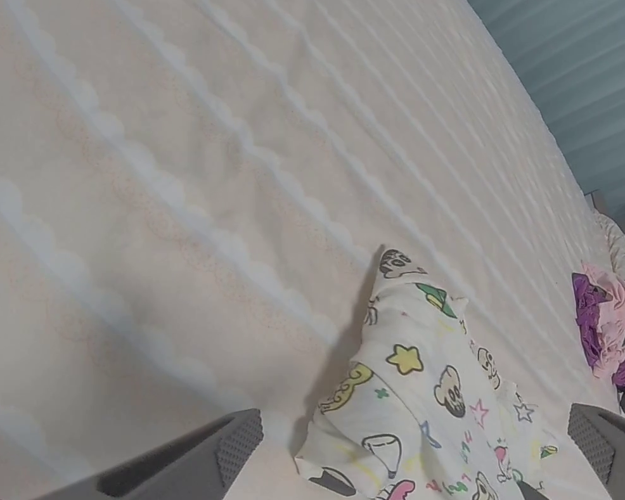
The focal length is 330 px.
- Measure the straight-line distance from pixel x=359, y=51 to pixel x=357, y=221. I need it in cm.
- Approx. 25 centimetres.
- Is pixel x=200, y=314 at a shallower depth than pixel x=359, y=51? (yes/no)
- Yes.
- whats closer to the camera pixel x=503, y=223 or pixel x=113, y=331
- Pixel x=113, y=331.
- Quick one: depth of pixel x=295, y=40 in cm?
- Approx. 32 centimetres.
